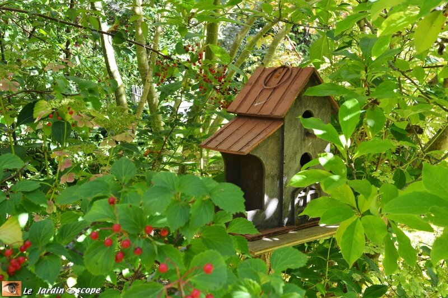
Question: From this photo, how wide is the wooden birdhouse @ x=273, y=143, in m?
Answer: 0.210 m

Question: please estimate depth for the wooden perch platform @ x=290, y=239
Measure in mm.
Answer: 1111 mm

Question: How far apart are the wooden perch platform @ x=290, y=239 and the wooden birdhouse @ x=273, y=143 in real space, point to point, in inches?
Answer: 6.7 in

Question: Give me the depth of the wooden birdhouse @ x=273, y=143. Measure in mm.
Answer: 1154 mm

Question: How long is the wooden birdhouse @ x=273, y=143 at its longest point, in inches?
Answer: 11.9 in

